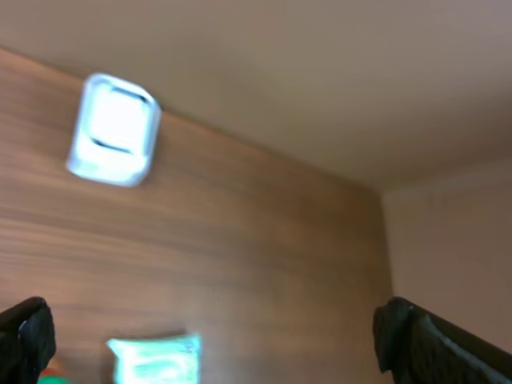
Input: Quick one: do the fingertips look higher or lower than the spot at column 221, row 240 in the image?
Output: lower
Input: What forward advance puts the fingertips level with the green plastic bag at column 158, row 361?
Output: 23.2 centimeters
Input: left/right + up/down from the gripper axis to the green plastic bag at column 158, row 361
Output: left 7.9 centimeters and down 31.7 centimeters
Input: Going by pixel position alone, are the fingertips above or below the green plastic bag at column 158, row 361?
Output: above
